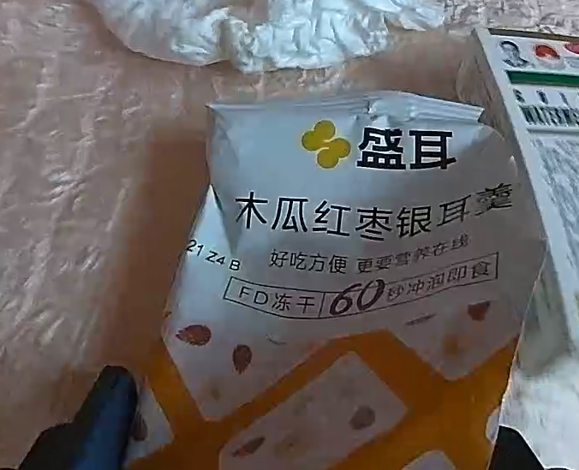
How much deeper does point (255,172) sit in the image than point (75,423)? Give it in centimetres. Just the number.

3

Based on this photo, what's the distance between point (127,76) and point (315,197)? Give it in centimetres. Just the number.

10

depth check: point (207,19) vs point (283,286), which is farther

point (207,19)

